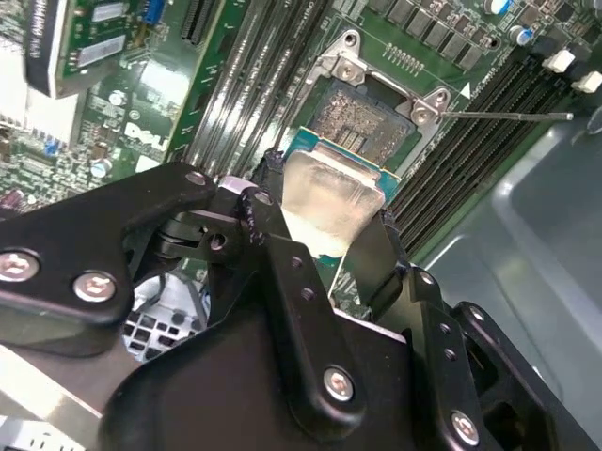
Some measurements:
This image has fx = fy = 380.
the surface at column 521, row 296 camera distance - 17.7 cm.
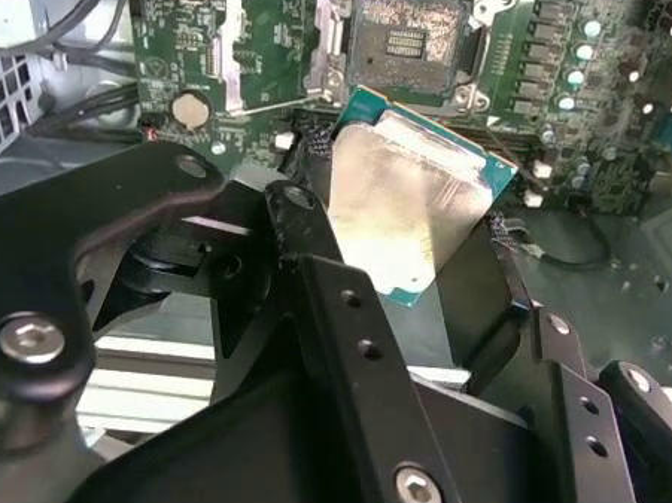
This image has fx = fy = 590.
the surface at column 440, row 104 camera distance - 32.2 cm.
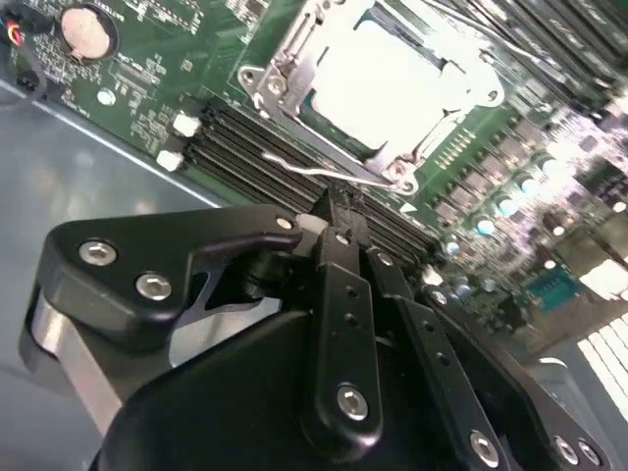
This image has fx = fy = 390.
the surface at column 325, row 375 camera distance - 6.5 cm.
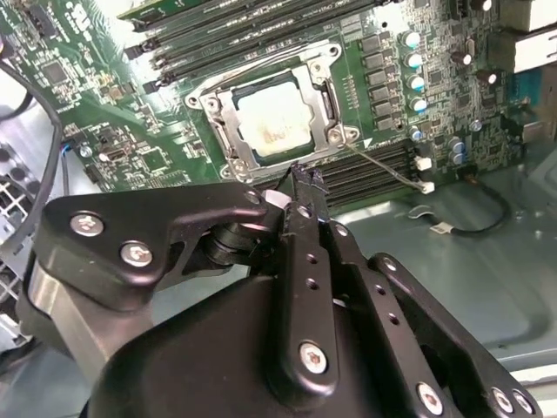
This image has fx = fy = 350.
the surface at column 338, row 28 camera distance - 20.1 cm.
